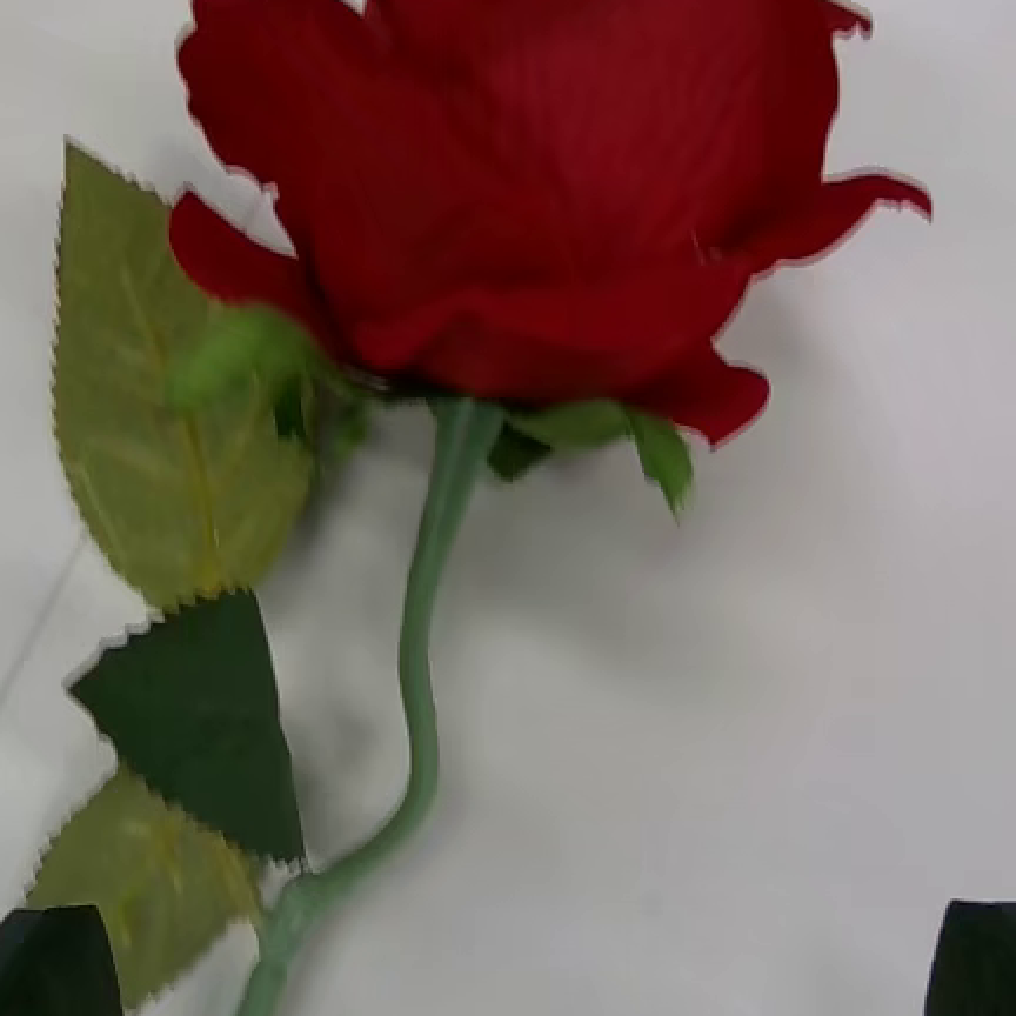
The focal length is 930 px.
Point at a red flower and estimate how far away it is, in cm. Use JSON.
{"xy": [523, 139], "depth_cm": 9.0}
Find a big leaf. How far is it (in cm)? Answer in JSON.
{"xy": [172, 506], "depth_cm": 14.8}
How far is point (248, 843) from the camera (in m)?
0.106
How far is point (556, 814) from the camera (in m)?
0.153
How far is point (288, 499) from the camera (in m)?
0.146
